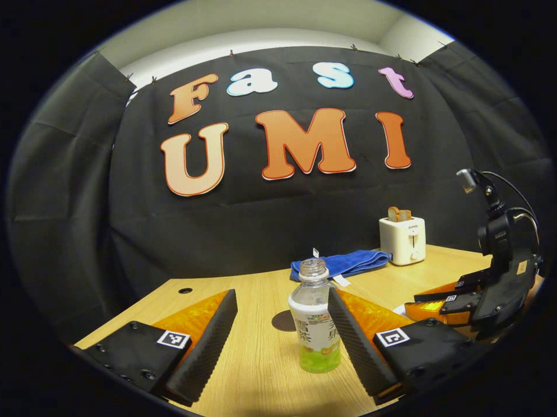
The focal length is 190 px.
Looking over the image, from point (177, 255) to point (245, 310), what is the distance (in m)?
0.442

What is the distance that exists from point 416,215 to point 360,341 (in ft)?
2.603

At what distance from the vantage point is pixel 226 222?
0.664m

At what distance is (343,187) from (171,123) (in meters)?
0.815

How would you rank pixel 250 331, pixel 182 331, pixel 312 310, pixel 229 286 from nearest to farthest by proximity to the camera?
pixel 182 331 → pixel 312 310 → pixel 250 331 → pixel 229 286

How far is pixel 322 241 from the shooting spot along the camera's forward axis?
2.219ft

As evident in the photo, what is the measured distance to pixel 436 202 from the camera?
1.996 ft

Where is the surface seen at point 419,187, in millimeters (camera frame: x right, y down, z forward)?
(599, -106, 620)

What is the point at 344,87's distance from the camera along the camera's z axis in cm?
61.7

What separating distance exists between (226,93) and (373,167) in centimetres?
71.8

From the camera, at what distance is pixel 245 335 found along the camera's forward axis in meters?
0.291

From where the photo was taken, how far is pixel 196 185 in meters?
0.657

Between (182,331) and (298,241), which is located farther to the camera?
(298,241)

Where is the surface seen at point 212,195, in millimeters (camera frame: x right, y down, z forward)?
(-247, -56, 658)

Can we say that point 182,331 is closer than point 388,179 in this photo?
Yes

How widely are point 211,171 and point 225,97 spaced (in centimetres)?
38.8

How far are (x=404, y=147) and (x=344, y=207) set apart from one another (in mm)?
412

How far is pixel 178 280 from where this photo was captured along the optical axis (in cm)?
65.6

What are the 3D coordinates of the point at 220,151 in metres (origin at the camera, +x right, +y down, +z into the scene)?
(-0.219, -0.245, 0.645)

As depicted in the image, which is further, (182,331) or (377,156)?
(377,156)

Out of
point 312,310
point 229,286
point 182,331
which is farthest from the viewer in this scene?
point 229,286

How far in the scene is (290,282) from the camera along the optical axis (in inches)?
21.77

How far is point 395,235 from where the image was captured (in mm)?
512
